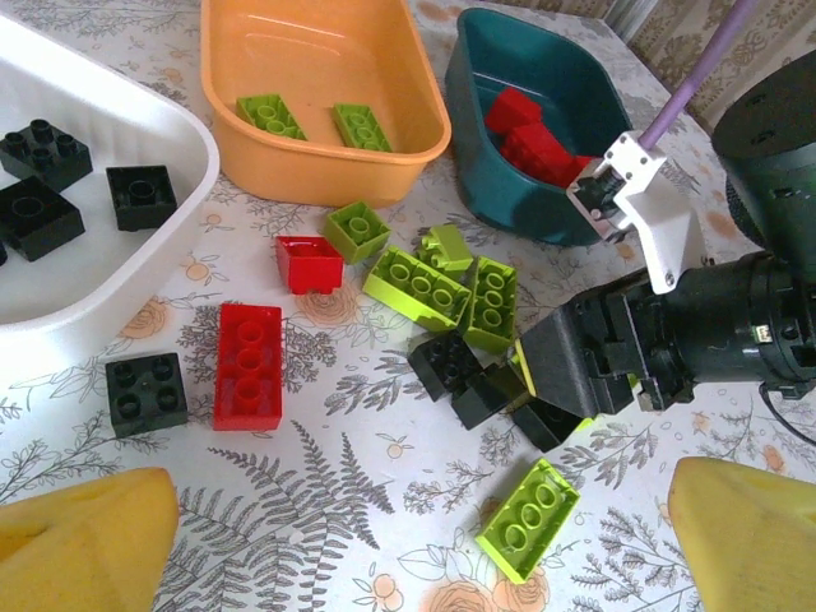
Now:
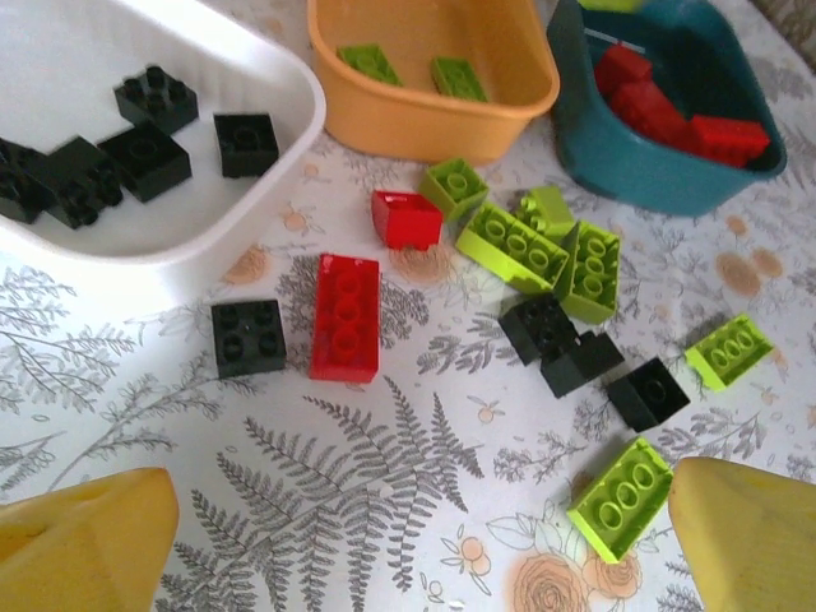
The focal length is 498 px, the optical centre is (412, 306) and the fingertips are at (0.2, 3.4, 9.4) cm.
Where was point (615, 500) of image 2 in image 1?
[520, 522]
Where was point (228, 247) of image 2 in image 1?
[124, 303]
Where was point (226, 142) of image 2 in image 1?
[121, 195]
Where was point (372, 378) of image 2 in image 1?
[278, 424]
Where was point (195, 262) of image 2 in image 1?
[88, 319]
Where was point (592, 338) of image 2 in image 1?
[496, 370]
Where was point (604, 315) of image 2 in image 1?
[505, 345]
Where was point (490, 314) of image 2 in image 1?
[396, 351]
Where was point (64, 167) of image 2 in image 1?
out of view
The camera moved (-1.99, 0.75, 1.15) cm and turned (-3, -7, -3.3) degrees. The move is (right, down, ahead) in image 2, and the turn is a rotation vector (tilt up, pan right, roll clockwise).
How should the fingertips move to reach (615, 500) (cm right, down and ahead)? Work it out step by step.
Match in image 1: (520, 522)
Lens distortion: small
Without the rotation = (520, 522) rotated by (3, 7, 3.3) degrees = (570, 506)
Parallax in x = 570 - 615 = -45 px
Pixels from centre = 570 - 412 = 158 px
Depth = (focal length * move right - pixels from centre * move ahead) / parallax = (498 * (-1.99) - 158 * 1.15) / (-45) = (-991.02 - 181.7) / (-45) = -1172.72 / (-45) = 26.1 cm
Right of the camera = (x - centre x) * depth / focal length = (615 - 412) * 26.1 / 498 = 10.6 cm
Down from the camera = (y - centre y) * depth / focal length = (500 - 306) * 26.1 / 498 = 10.2 cm
Offset = (right, down, depth) - fingertips = (10.6, 10.2, 26.1) - (0.2, 3.4, 9.4) = (10.4, 6.8, 16.7) cm
Would the fingertips close on that exact spot? no
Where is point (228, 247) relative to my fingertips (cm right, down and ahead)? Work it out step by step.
Match in image 1: (124, 303)
Lens distortion: small, but the point shifts too little to triangulate reliably
Estimated depth ~ 22.8 cm
Right of the camera = (x - centre x) * depth / focal length = (228 - 412) * 22.8 / 498 = -8.4 cm
Down from the camera = (y - centre y) * depth / focal length = (247 - 306) * 22.8 / 498 = -2.7 cm
Offset = (right, down, depth) - fingertips = (-8.4, -2.7, 22.8) - (0.2, 3.4, 9.4) = (-8.6, -6.1, 13.4) cm
Would the fingertips close on that exact spot? no
